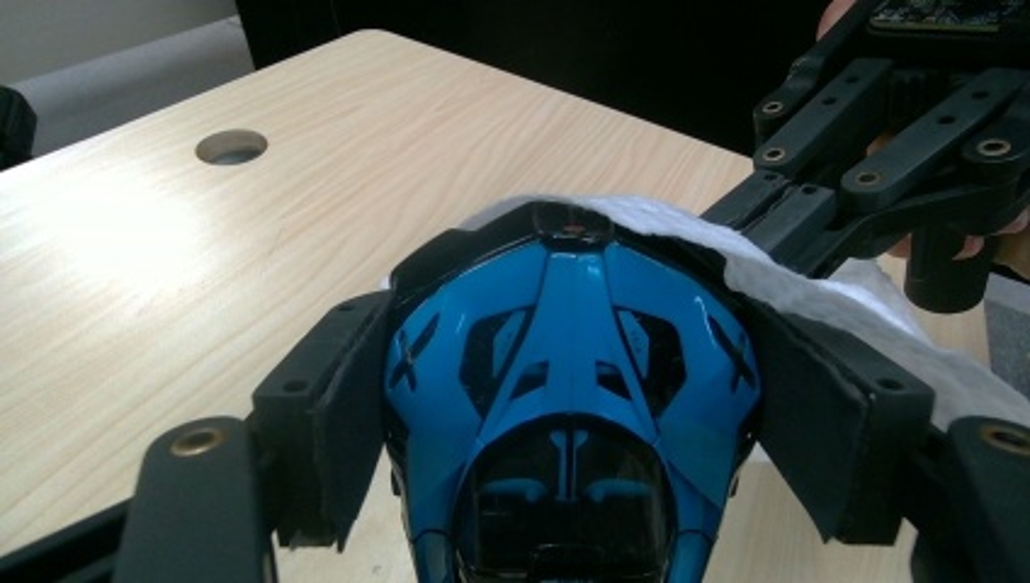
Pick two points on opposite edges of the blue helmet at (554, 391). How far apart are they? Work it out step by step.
Actual span ≈ 6.0 cm
Edge pixels: (385, 391), (759, 391)
Apparent span = 759 − 385 = 374 px
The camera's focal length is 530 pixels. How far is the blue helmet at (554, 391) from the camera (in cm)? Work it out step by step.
Depth = focal length × actual span / apparent span = 530 × 6.0 / 374 = 8.5 cm
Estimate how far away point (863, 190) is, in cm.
11.1
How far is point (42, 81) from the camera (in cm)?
133.7
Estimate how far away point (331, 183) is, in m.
0.37
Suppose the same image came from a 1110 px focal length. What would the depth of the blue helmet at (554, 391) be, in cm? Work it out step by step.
Depth = focal length × actual span / apparent span = 1110 × 6.0 / 374 = 17.8 cm
